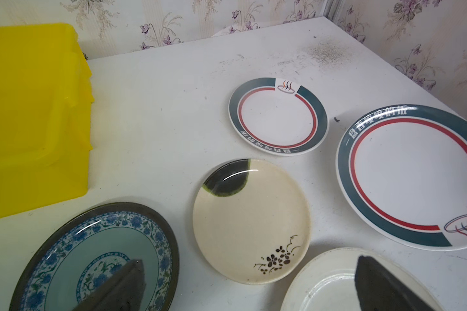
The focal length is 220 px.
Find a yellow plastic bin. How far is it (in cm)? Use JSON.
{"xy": [19, 99], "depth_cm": 35.2}
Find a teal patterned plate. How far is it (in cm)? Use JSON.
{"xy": [118, 233], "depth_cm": 25.8}
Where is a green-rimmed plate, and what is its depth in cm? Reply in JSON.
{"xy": [416, 184], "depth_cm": 28.0}
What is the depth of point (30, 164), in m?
0.201
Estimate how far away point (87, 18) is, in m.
0.426
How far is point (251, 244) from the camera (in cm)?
27.0
